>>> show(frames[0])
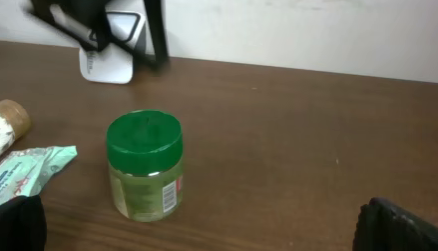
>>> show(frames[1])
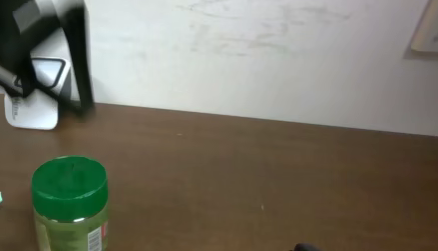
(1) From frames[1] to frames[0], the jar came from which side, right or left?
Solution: left
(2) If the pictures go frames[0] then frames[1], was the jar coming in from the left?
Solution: no
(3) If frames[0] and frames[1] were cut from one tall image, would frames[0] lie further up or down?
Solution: down
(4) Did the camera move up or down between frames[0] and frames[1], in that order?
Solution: up
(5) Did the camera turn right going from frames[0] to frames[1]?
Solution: yes
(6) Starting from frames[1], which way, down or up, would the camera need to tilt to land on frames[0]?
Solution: down
